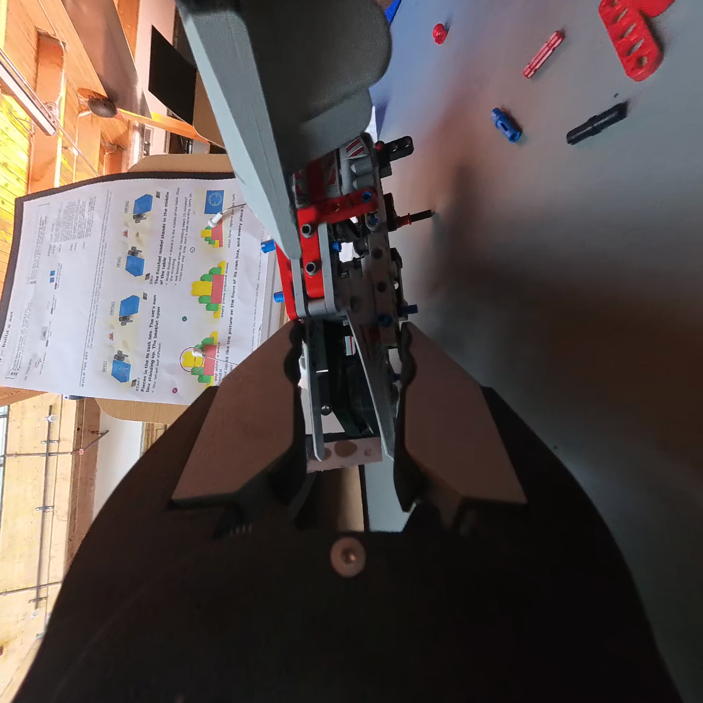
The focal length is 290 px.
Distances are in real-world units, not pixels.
The distance separating pixel x=292, y=312 and pixel x=173, y=501 is roughly 8.7 cm.
Subtracting the depth of pixel x=322, y=486 from that of pixel x=2, y=96 gives 309.2 cm.
The distance between the lens and pixel x=173, y=501 is 6.2 cm.
The distance separating pixel x=322, y=486 and pixel x=7, y=51 is roughly 621.9 cm.
From the lens, pixel x=7, y=51 is about 343.0 cm away.
The distance between the camera and pixel x=292, y=312 comes out to 13.3 cm.
Looking through the camera, pixel x=699, y=119 is about 8.1 cm away.
